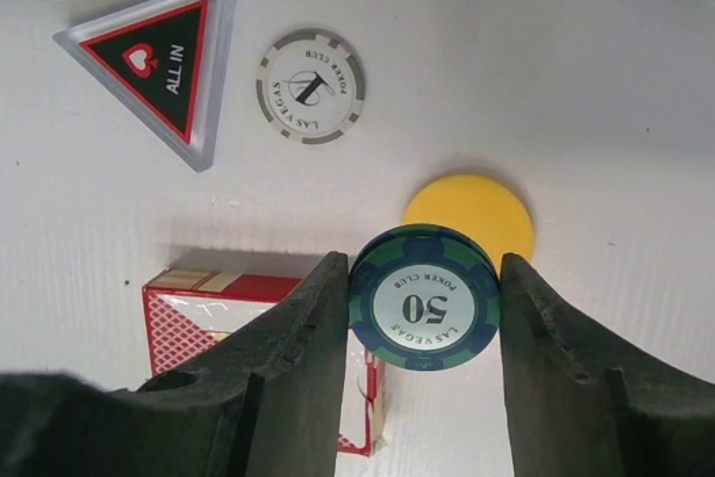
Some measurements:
I'm about to grab the white round chip at pixel (310, 78). How wide is it?
The white round chip at pixel (310, 78): about 39 millimetres.
Please determine how far apart the yellow disc at pixel (465, 203) and the white round chip at pixel (310, 78) are.
It comes to 72 millimetres.
What's the range from the camera to the white round chip at pixel (310, 78)?
Roughly 210 millimetres from the viewpoint.
